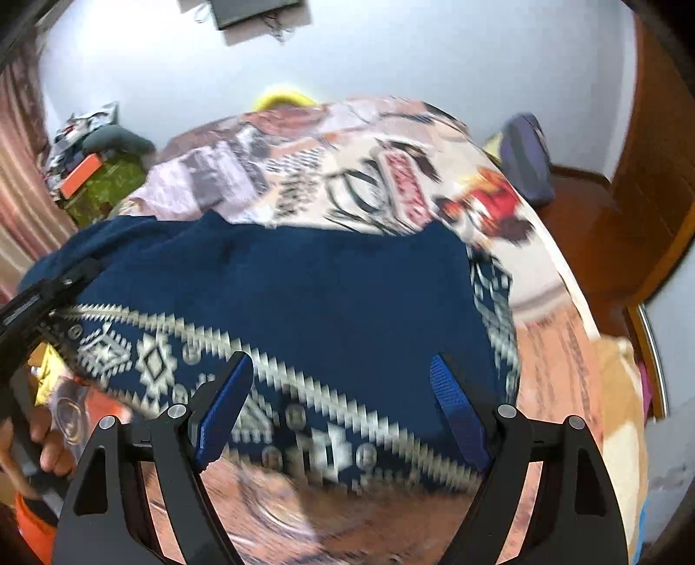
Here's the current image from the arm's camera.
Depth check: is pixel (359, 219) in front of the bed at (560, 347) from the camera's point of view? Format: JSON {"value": false}
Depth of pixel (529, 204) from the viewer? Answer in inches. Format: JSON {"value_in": 38.3}
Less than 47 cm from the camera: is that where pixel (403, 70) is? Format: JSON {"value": false}
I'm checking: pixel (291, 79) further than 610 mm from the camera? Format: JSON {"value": true}
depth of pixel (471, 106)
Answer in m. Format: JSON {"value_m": 0.981}
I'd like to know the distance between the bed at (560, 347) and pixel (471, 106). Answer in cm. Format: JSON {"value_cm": 131.2}
